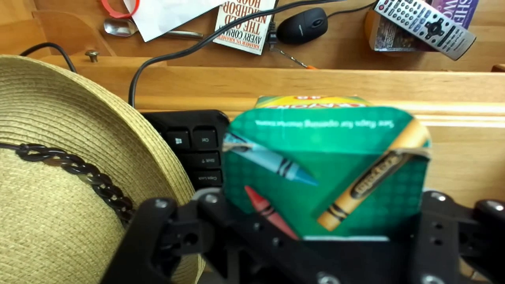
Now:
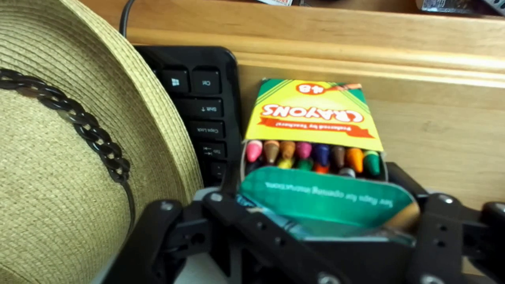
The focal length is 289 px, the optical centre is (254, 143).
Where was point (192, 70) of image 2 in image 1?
[193, 130]
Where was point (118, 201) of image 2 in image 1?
hidden
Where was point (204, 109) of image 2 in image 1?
[204, 160]
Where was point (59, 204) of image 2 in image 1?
[87, 258]
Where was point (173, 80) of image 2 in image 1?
[177, 139]
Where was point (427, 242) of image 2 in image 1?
on the gripper
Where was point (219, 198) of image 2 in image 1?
on the gripper
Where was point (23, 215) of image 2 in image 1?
[60, 272]
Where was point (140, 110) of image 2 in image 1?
[149, 167]
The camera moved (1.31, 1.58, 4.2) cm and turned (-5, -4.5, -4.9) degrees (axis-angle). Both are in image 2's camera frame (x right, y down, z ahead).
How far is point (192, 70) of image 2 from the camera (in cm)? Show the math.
Same point in image 1: (193, 130)
Lens distortion: small
Corrected for the turn = (193, 130) rotated by (5, 4.5, 4.9) degrees = (218, 101)
Shift in y = 101 - 70 = 31 px
Pixels from centre = 101 - 143 = -42 px
Depth = (focal length * move down - pixels from centre * move ahead) / shift = (289 * 1.58 - (-42) * 4.2) / 31 = (456.62 - (-176.4)) / 31 = 633.02 / 31 = 20.4 cm
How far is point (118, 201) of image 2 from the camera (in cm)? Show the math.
Same point in image 1: hidden, so can't triangulate
Estimated depth: about 23.2 cm
